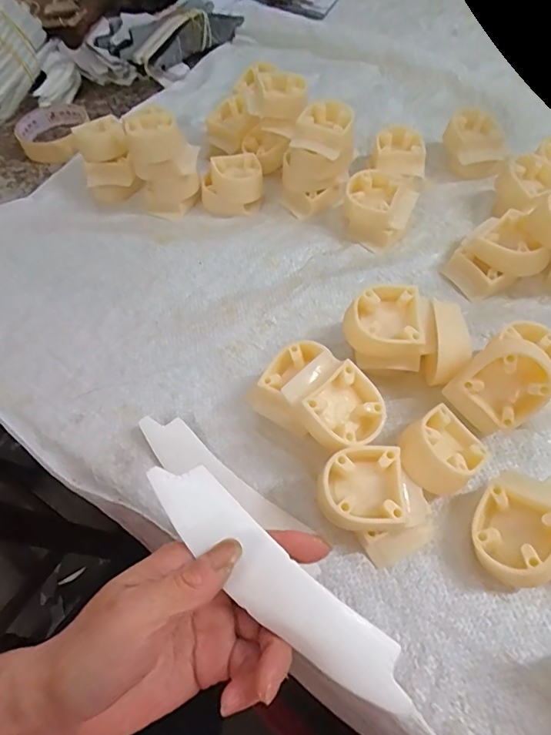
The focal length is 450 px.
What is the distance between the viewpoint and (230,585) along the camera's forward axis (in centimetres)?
21.6

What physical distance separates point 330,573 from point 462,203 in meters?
0.364

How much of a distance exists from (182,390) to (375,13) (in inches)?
26.30

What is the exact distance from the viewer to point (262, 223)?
0.442 m

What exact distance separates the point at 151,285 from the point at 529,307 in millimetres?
326

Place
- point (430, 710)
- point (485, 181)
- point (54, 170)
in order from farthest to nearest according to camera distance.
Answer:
point (54, 170)
point (485, 181)
point (430, 710)

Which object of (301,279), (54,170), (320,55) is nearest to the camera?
(301,279)

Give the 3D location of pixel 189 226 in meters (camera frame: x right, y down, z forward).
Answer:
(-0.085, -0.139, 0.447)

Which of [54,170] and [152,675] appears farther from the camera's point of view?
[54,170]

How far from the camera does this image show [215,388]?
1.156ft

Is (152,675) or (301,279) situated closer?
(152,675)

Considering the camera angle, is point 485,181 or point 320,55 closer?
point 485,181

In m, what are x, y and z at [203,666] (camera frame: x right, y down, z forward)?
(-0.036, 0.148, 0.226)

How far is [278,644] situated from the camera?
21.3 cm

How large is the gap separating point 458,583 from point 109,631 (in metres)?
0.198

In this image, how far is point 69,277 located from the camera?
42.6 cm

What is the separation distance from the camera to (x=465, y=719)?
0.239 m

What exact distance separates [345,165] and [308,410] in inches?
10.50

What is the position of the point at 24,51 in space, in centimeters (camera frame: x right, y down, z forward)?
(-34.0, -42.8, 61.4)

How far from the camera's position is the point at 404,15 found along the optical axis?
664 mm

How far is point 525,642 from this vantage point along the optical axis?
25.3 cm

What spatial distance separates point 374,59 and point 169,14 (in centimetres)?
27.7

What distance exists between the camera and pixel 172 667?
0.729ft
